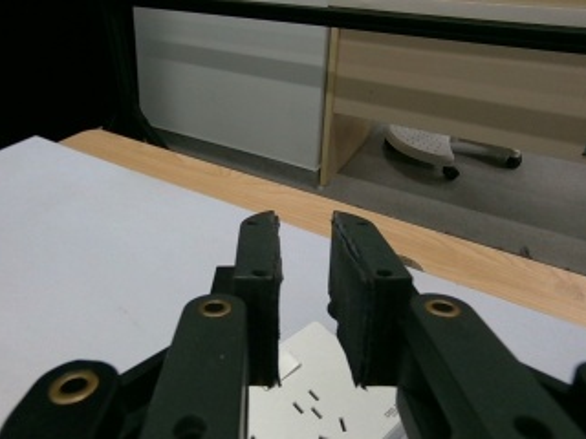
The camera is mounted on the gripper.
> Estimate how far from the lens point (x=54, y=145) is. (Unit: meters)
0.6 metres.
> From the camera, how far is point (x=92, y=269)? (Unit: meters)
0.4 metres.
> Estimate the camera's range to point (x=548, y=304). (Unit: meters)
0.4 metres.
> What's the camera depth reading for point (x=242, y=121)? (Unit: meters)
1.6 metres.
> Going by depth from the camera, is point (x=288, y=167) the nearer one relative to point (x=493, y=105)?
No.
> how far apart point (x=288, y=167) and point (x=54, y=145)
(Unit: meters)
1.2 metres.
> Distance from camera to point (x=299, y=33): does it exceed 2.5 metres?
No.
